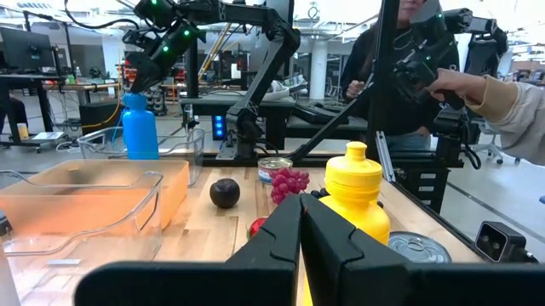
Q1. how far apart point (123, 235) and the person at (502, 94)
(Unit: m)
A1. 0.69m

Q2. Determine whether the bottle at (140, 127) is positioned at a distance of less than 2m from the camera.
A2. Yep

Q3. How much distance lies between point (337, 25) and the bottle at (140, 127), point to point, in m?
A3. 4.25m

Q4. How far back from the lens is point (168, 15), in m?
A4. 0.58m

